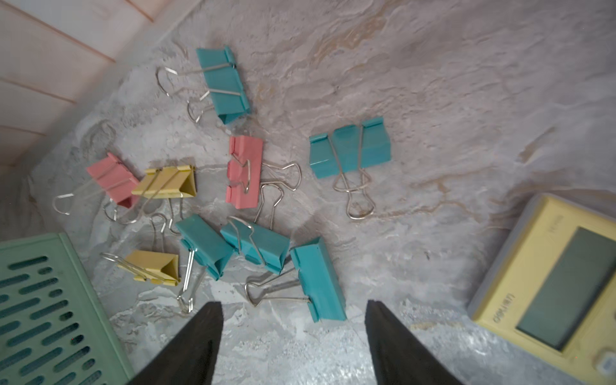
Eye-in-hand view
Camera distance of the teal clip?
roughly 15.2 cm
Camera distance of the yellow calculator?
roughly 11.7 cm
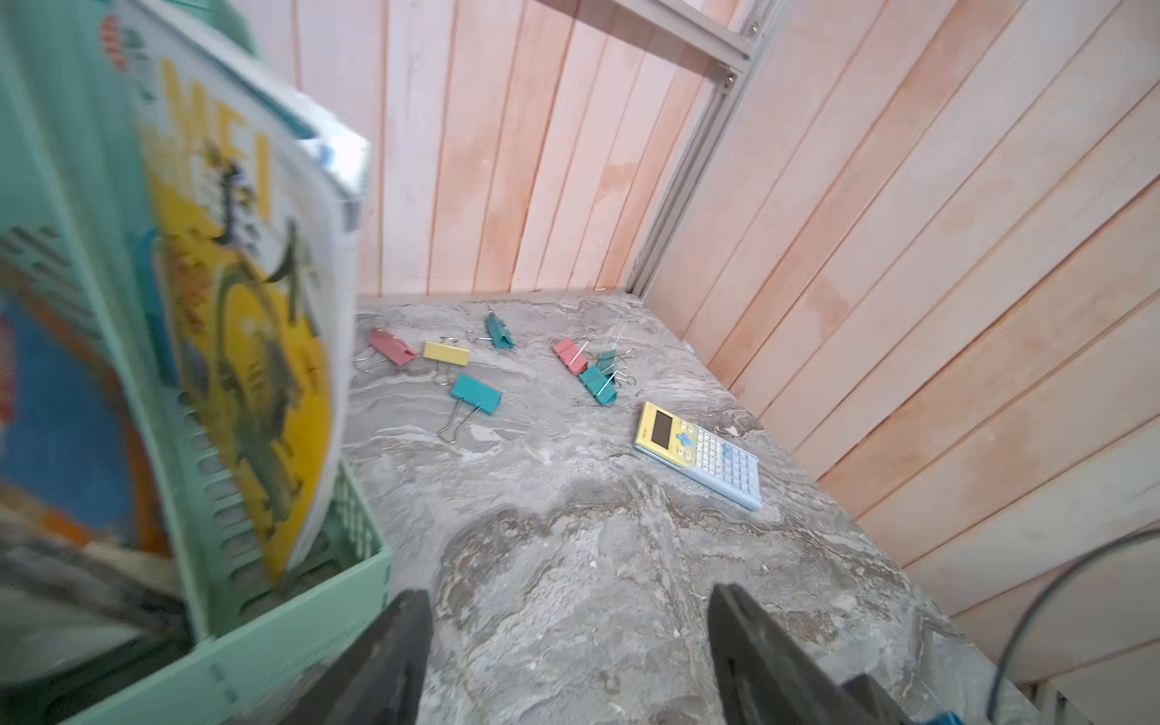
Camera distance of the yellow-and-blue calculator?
roughly 48.4 cm
